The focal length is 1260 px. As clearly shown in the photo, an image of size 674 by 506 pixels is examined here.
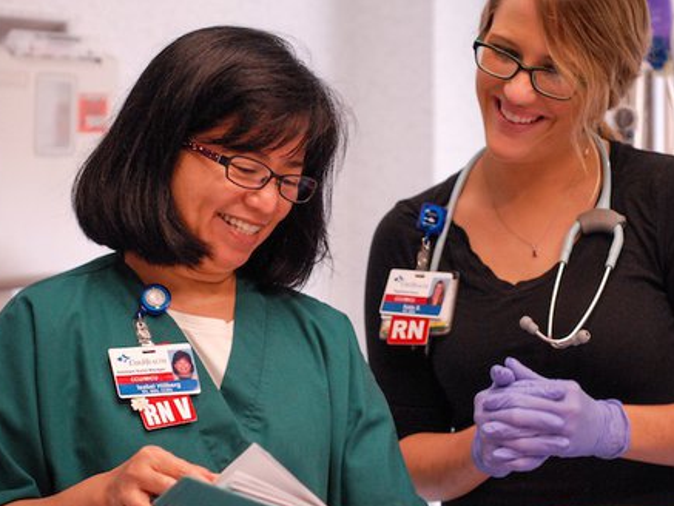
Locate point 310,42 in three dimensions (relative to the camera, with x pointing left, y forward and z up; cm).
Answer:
(8, 395, 66)

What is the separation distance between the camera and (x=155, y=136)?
1.39 m

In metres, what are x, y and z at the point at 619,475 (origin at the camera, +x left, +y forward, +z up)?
(-0.39, 1.72, -0.31)

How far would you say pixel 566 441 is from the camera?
1553mm

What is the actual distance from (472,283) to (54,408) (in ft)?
2.23

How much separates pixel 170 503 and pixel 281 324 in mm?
439

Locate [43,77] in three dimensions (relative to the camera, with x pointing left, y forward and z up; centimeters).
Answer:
(61, 261, 36)

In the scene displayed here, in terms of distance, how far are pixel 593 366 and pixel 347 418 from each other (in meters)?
0.40

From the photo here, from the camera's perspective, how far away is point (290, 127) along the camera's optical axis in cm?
142

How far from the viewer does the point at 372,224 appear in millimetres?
4132

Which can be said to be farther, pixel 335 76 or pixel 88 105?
pixel 335 76

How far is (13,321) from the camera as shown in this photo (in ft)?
4.34

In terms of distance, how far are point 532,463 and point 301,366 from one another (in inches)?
13.3

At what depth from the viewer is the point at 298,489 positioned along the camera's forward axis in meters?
1.15

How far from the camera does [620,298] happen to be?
169 centimetres

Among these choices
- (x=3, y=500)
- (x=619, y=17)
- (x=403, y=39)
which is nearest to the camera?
(x=3, y=500)

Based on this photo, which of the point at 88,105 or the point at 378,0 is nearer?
the point at 88,105

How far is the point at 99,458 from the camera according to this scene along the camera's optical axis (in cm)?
131

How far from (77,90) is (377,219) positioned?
1623 millimetres

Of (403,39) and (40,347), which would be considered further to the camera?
(403,39)

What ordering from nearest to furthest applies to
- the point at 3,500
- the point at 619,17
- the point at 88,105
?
the point at 3,500, the point at 619,17, the point at 88,105

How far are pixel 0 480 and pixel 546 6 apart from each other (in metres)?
0.92

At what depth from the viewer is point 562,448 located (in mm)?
1559
